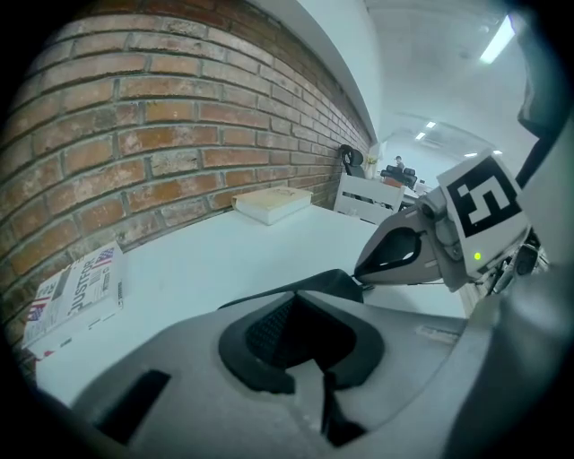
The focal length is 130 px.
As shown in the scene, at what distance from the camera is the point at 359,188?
0.709 m

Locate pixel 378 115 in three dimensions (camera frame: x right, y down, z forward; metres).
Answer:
(1.207, -1.549, 1.334)

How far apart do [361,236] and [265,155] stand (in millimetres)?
397

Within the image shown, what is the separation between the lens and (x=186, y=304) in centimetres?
13.8

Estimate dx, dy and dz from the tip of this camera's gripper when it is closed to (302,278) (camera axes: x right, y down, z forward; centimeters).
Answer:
(1.2, 2.5, 9.2)

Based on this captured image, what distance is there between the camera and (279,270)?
0.699ft

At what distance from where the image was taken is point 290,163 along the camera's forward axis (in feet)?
1.805

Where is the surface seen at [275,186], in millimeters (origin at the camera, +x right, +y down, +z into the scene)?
(-56, -168, 527)

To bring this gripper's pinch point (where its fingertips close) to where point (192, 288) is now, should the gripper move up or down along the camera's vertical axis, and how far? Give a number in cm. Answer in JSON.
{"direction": "down", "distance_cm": 3.4}

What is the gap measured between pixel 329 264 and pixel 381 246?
0.097m

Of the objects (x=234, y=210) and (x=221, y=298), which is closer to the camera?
(x=221, y=298)

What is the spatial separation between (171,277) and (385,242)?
12.55 inches

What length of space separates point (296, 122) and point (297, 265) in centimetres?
57.2

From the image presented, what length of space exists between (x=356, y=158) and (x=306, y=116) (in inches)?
22.92

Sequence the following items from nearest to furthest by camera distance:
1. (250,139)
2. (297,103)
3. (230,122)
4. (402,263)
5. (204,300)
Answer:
(402,263), (204,300), (230,122), (250,139), (297,103)

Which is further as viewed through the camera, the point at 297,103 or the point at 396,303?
the point at 297,103

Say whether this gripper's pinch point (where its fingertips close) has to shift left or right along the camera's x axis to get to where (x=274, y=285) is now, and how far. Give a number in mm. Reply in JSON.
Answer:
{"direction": "left", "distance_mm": 30}

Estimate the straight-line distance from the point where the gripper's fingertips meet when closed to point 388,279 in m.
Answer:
0.110

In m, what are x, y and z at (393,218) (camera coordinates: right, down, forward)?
(0.136, -0.013, 0.153)

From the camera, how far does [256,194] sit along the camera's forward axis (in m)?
0.409

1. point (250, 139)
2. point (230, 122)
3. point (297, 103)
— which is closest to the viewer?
point (230, 122)

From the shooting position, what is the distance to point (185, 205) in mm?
284

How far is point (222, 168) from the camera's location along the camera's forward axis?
1.086ft

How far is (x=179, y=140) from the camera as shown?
0.716 feet

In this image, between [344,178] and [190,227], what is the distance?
2.568 ft

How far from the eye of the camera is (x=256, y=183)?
1.469 feet

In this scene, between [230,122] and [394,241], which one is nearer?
[394,241]
